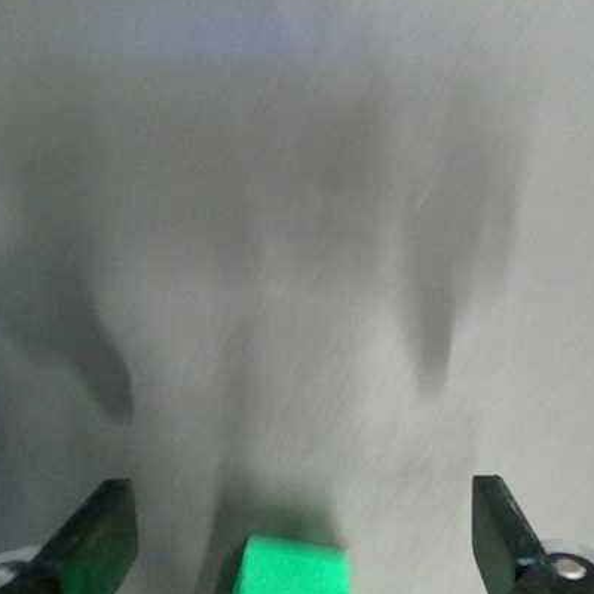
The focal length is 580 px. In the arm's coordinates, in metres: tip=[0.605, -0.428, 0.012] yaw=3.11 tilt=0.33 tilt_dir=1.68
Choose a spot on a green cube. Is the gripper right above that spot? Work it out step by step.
Green cube: at (293, 587)
Where the gripper would land: (305, 464)
Gap right in the picture: about -0.005 m
Gap up in the picture: about -0.033 m
Picture right, in the arm's axes = (cos(yaw), sin(yaw)) = (cos(3.11), sin(3.11)) = (-1.000, 0.032)
Picture up, in the arm's axes = (-sin(yaw), cos(yaw)) = (-0.032, -1.000)
Move = gap right * picture right + gap up * picture up = -0.005 * (-1.000, 0.032) + (-0.033) * (-0.032, -1.000) = (0.006, 0.033) m
Goal = tip + move = (0.605, -0.428) + (0.006, 0.033) = (0.611, -0.395) m
Length of the move = sqrt(0.006^2 + 0.033^2) = 0.034 m
Lined up (within 0.02 m)? 0.034 >= 0.02, so no
